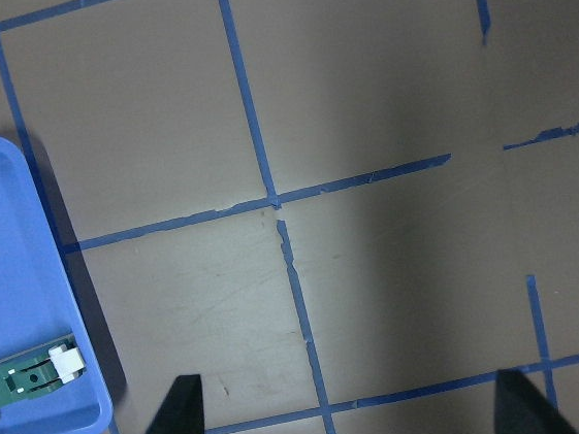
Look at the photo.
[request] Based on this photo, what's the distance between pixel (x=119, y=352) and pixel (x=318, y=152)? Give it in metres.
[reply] 0.310 metres
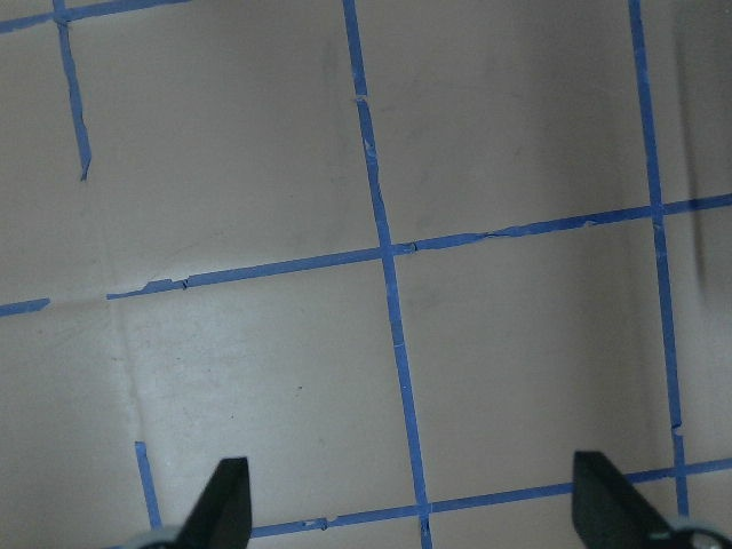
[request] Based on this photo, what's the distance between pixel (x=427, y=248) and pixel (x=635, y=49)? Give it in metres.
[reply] 0.243 metres
